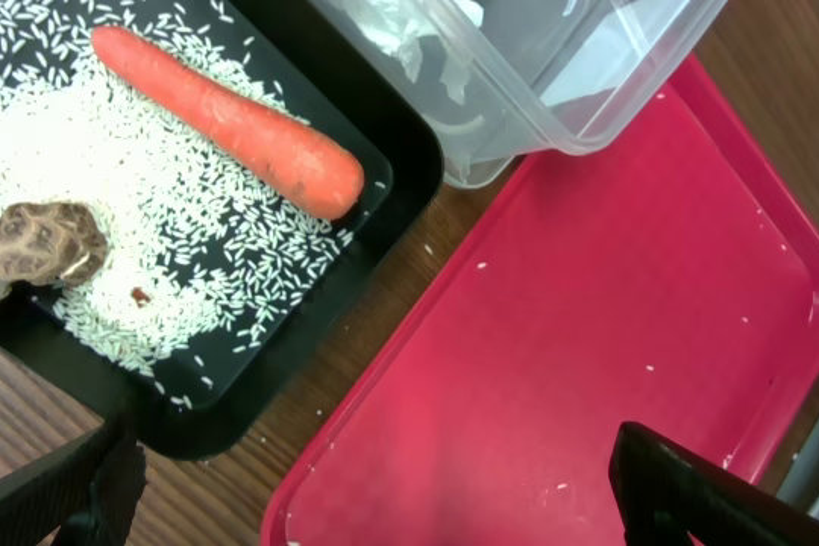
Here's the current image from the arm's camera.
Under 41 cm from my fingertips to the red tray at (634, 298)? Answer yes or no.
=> yes
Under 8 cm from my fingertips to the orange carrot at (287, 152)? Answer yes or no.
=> no
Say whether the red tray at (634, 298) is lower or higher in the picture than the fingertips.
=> higher
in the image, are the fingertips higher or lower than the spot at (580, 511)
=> higher
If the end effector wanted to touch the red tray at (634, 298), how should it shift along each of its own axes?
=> right: 17.4 cm, down: 8.7 cm, forward: 21.9 cm
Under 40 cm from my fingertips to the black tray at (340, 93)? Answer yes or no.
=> yes
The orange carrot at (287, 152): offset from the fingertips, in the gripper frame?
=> left: 3.9 cm, up: 2.5 cm, forward: 14.8 cm
